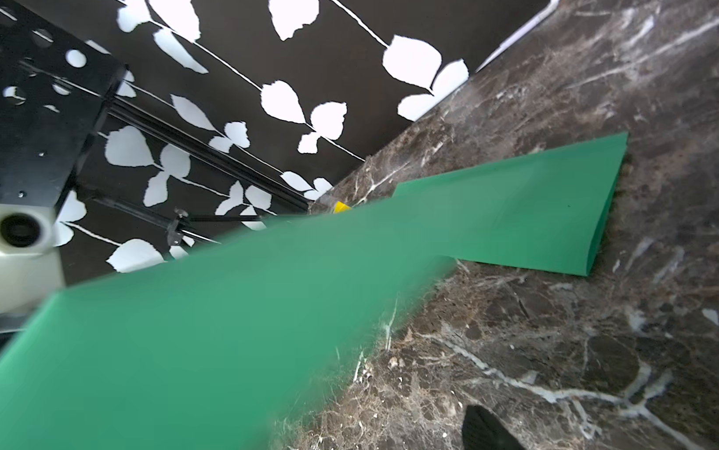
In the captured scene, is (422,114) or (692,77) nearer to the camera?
(692,77)

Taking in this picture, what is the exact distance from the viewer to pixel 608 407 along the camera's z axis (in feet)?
0.586

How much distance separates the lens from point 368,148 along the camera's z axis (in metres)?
0.650

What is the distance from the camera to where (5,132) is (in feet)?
1.279

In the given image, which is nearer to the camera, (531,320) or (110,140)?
(531,320)

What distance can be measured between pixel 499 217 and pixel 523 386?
141 millimetres

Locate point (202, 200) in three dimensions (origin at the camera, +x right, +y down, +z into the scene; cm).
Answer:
(-41.3, -5.7, 76.2)

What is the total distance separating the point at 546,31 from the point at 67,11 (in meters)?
0.753

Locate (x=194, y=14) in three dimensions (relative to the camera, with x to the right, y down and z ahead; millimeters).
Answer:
(-263, -309, 477)

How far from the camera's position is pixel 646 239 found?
19.8cm

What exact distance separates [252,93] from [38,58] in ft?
0.996

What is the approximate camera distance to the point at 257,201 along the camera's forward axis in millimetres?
840

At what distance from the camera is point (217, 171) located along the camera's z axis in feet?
2.610

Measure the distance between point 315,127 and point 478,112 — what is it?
35.3cm

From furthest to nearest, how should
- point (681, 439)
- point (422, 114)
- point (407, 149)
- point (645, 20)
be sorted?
1. point (422, 114)
2. point (407, 149)
3. point (645, 20)
4. point (681, 439)

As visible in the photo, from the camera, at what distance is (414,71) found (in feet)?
1.594

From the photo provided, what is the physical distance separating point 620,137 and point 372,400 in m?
0.332

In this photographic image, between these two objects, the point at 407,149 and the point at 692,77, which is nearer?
the point at 692,77

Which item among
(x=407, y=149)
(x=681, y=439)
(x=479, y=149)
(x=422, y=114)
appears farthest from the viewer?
(x=422, y=114)

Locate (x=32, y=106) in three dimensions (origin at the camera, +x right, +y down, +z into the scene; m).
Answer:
(-0.458, -0.154, 0.401)

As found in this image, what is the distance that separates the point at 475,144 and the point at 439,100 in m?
0.178

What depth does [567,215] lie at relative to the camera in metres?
0.244

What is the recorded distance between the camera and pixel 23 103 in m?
0.399
